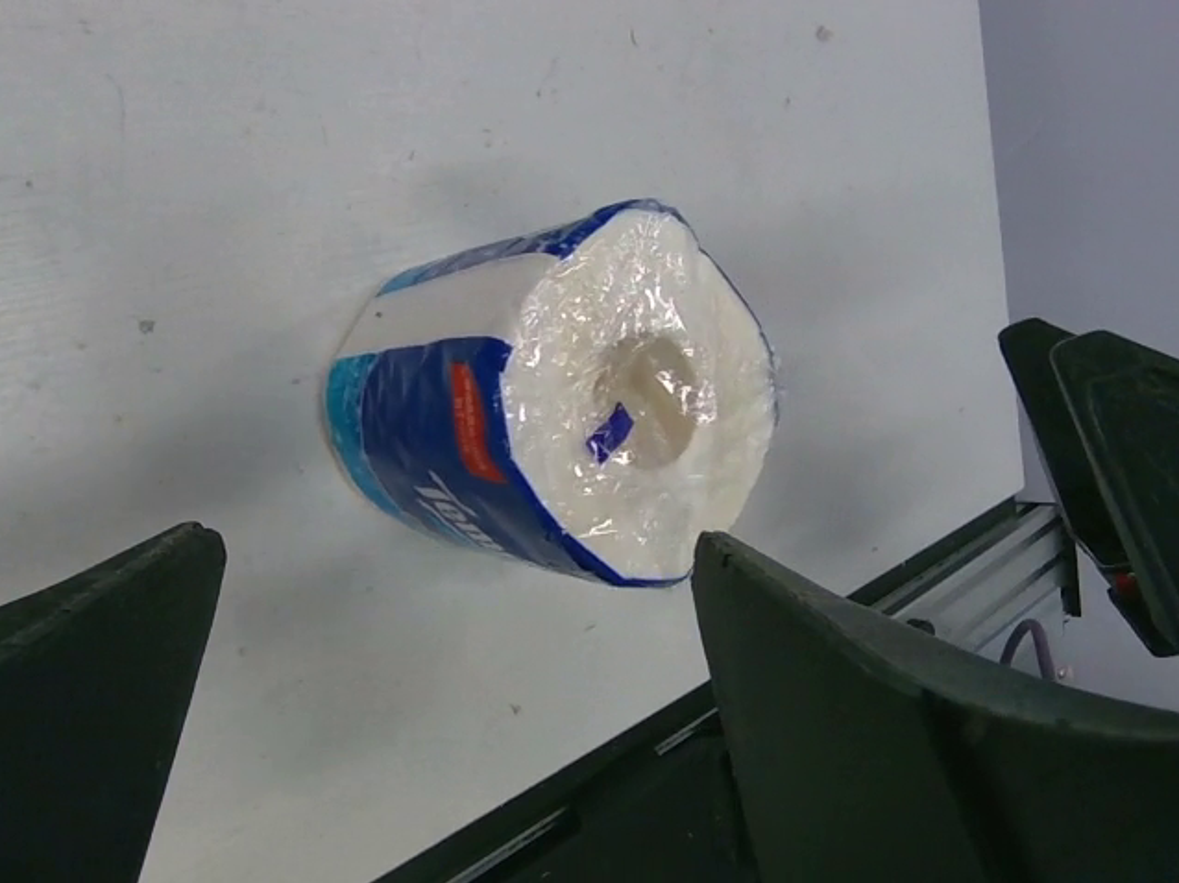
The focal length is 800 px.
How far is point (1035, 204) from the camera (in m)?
0.566
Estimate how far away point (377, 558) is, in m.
0.305
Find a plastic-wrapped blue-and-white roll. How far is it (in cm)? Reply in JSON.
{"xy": [551, 396], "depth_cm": 20.5}
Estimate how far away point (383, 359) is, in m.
0.248
